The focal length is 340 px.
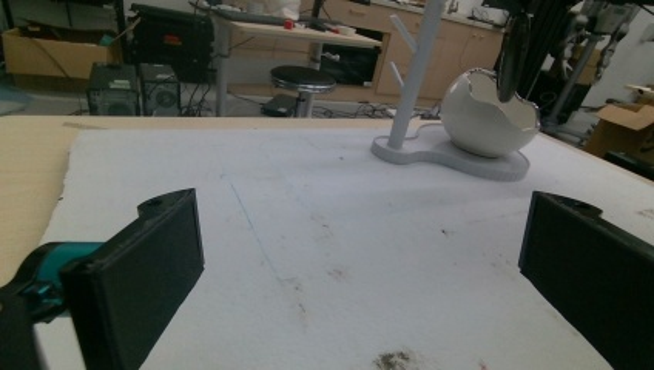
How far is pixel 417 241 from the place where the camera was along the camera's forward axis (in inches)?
12.03

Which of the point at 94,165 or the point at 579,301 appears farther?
the point at 94,165

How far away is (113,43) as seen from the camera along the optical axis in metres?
2.287

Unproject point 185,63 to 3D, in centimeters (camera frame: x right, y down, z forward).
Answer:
(-102.7, -88.2, 242.2)

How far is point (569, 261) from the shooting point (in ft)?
0.251

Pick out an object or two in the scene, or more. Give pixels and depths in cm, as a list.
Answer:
- brown cardboard box [622, 125]: 190.2 cm
- cluttered pale workbench [295, 31]: 158.8 cm

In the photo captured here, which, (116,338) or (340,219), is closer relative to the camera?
(116,338)

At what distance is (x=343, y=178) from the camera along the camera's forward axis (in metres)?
0.391

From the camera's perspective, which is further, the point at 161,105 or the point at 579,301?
the point at 161,105

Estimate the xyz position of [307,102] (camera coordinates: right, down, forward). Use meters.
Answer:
(-0.095, -0.403, 1.632)

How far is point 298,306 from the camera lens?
21.3 centimetres

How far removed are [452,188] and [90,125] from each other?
0.450 m

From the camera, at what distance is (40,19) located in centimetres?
224.1

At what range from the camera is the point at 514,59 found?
1.169ft

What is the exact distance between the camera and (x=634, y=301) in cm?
6.1

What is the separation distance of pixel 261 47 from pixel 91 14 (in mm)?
1189

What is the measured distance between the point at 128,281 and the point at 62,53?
2.843m

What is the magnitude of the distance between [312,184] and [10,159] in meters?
0.287
